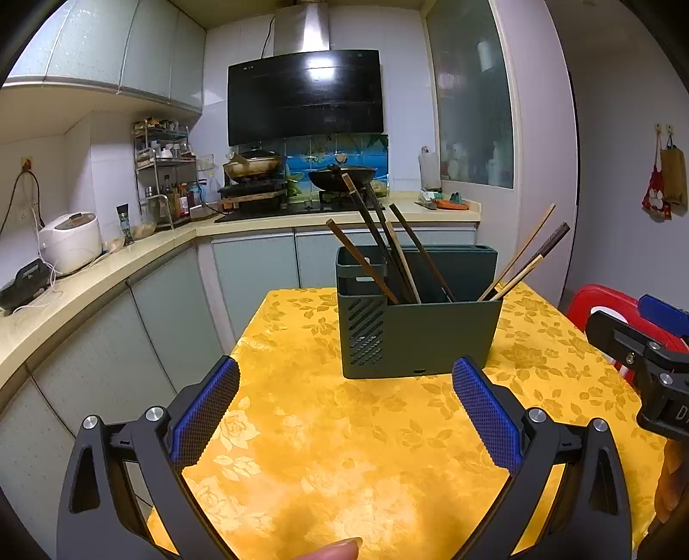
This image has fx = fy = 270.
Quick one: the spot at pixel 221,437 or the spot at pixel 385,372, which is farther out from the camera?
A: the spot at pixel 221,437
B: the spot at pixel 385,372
B

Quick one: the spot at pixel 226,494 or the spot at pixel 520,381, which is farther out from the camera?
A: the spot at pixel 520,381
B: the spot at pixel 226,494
A

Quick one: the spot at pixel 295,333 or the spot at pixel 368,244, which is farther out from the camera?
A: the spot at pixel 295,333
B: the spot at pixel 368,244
B

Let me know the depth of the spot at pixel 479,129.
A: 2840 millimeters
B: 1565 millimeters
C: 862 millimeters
C

